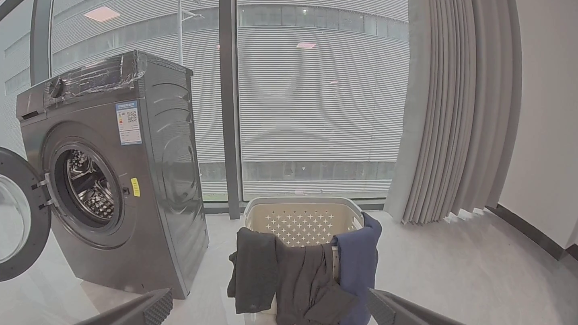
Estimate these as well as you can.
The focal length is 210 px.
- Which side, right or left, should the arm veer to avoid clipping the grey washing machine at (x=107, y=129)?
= right
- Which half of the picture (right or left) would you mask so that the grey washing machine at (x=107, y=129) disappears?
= left
